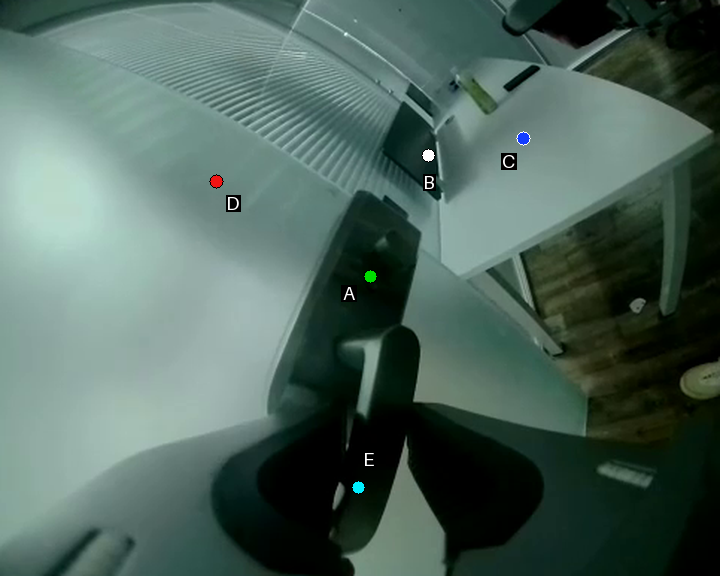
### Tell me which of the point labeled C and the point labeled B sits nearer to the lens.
The point labeled C.

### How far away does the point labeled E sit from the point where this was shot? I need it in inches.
2.9 inches.

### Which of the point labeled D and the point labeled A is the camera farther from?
The point labeled D.

